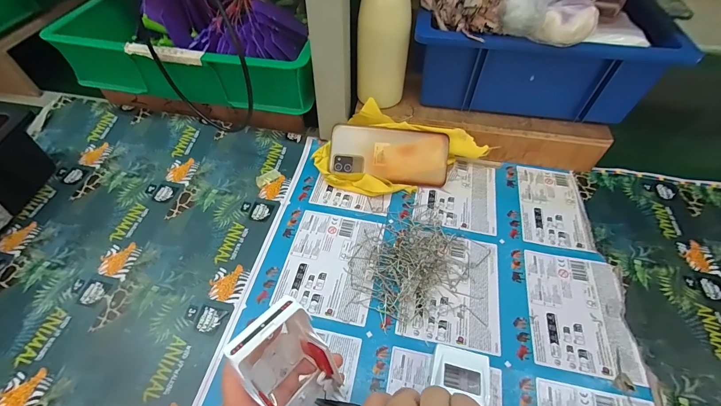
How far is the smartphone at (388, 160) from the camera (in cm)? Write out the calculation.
Edge pixels: (330, 150), (446, 161)
Physical size parallel to the image plane ≈ 16.4 cm
Apparent size = sqrt((446 - 330)^2 + (161 - 150)^2) = 117 px
Focal length ≈ 340 px
Depth = focal length * physical size / apparent size = 340 * 16.4 / 117 = 47.7 cm
